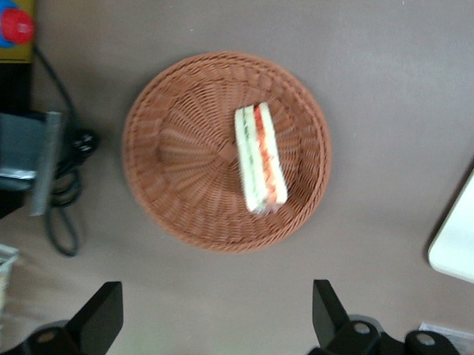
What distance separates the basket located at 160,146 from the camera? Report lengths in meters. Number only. 0.495
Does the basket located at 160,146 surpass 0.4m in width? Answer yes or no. No.
